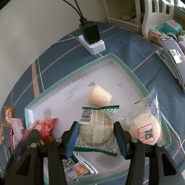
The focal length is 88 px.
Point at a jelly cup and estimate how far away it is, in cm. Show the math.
Position in the image: (99, 96)
Edges: (91, 92), (109, 103)
Apparent span = √((109 - 91)² + (103 - 92)²) = 21 px
Physical span ≈ 3.9 cm
Depth = focal length · physical span / apparent span = 88 · 3.9 / 21 = 16.3 cm
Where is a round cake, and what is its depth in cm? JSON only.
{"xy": [96, 128], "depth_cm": 10.7}
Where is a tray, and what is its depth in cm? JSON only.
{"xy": [125, 71], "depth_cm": 18.1}
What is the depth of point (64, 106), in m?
0.204
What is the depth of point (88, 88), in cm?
20.4
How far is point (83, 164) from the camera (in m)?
0.126
